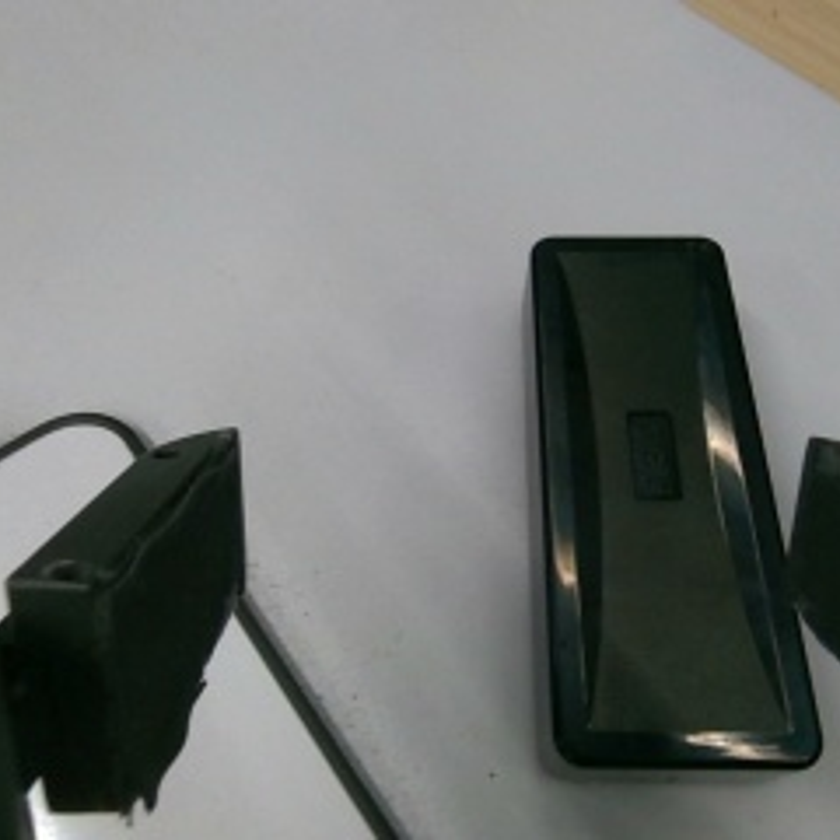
Question: How far should the jaws open to grab the black oblong box in millimetres?
Answer: 47 mm

Question: distance from camera to the black oblong box in millimetres?
Answer: 141 mm

